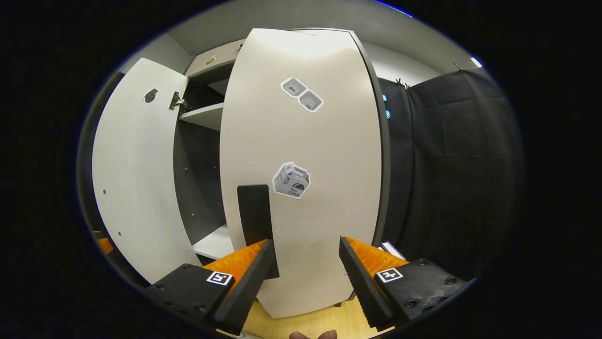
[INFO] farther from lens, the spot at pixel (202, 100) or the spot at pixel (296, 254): the spot at pixel (202, 100)
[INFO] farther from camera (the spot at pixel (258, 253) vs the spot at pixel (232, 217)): the spot at pixel (232, 217)
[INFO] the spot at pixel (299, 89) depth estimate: 9.3 inches
